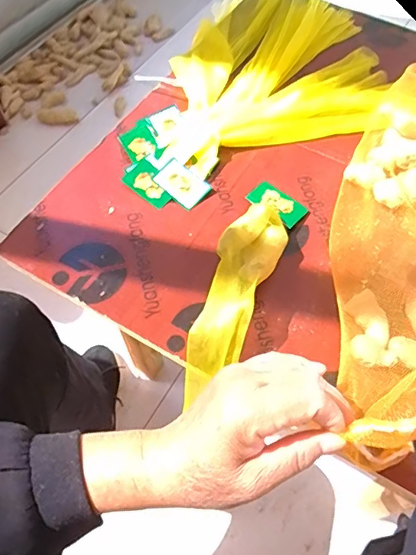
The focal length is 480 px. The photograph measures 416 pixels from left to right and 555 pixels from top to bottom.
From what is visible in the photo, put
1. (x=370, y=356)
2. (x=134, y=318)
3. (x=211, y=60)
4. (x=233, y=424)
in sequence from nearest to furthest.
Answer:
(x=233, y=424)
(x=370, y=356)
(x=134, y=318)
(x=211, y=60)

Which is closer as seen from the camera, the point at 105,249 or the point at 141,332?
the point at 141,332

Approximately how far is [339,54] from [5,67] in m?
1.186

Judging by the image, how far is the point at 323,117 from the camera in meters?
0.605

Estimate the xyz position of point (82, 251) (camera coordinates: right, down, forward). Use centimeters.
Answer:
(-13.2, -2.7, 49.9)

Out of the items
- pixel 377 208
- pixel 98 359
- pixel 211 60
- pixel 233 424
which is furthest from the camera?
pixel 98 359

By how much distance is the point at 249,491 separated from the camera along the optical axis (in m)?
0.268

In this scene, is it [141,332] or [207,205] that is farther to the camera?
[207,205]

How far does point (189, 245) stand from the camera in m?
0.502

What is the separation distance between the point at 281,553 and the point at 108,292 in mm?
581

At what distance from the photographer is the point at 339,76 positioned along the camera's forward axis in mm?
636

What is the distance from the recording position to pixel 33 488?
0.282 metres

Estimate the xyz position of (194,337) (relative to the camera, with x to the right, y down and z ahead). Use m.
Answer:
(-0.012, 0.053, 0.421)

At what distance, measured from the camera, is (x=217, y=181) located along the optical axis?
55.0cm

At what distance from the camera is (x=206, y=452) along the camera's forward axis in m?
0.267

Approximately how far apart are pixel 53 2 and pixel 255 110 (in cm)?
135.3

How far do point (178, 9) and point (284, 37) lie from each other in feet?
3.962

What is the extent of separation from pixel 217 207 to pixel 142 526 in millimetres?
566

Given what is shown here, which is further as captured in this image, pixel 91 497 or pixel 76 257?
pixel 76 257

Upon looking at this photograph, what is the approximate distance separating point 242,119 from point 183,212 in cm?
14.7

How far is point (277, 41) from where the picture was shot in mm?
661

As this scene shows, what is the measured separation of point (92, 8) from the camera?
164.7 cm

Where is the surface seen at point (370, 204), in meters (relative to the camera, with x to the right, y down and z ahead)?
(0.182, -0.082, 0.529)
